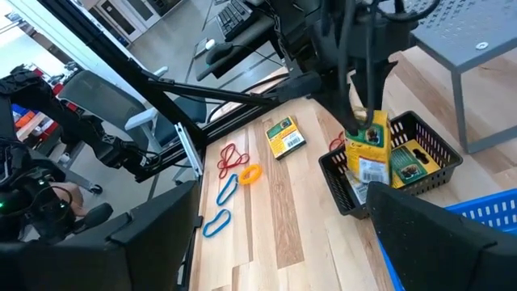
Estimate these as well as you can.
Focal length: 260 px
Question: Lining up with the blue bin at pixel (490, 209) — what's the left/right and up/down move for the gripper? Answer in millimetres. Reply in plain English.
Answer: Move 229 millimetres to the right and 100 millimetres down.

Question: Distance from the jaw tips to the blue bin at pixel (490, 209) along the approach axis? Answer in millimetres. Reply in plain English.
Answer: 133 millimetres.

